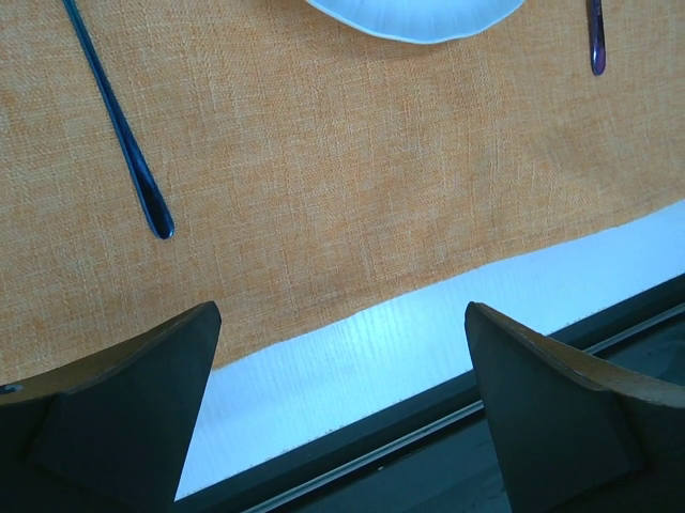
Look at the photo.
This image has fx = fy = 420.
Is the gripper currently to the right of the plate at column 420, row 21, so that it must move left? no
